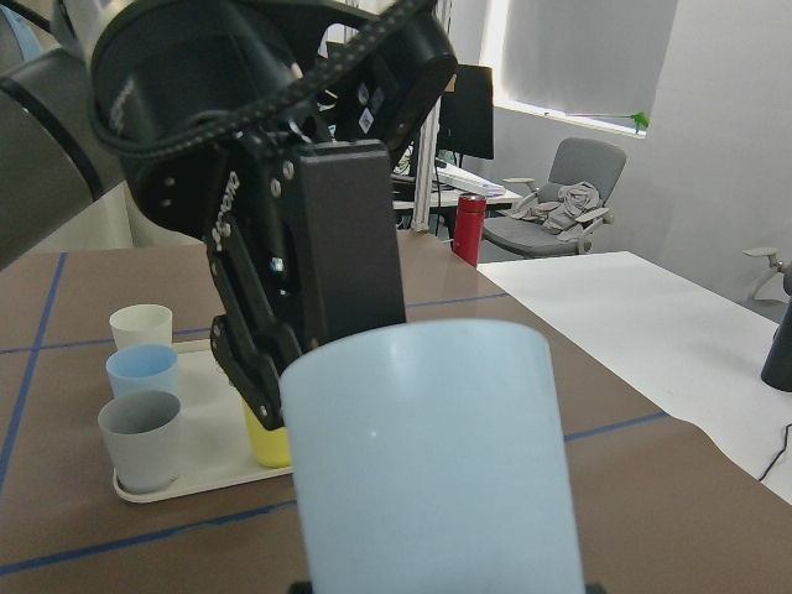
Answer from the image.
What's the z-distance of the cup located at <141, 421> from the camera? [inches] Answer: 23.8 in
